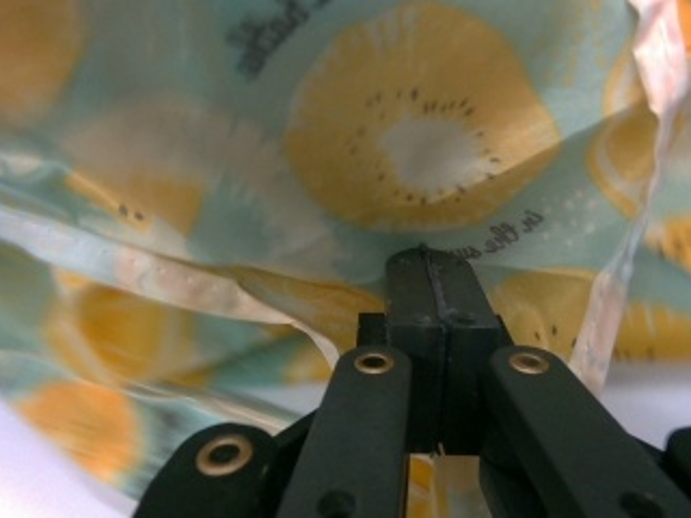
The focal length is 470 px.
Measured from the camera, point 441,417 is 7.9 cm away.
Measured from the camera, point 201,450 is 6.0 cm away.
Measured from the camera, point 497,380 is 6.7 cm away.
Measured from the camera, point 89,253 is 14.0 cm away.
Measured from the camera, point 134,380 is 12.8 cm away.
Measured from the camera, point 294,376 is 12.2 cm away.
